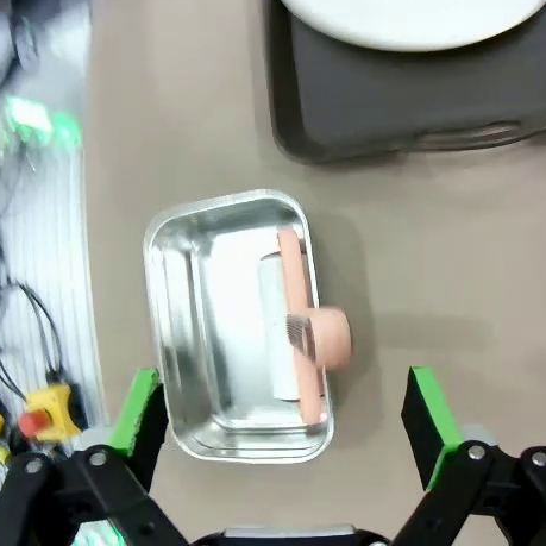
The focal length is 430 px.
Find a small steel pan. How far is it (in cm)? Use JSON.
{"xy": [199, 333], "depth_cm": 35.4}
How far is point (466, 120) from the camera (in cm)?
29.8
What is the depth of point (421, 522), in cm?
7.2
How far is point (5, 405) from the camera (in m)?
0.64
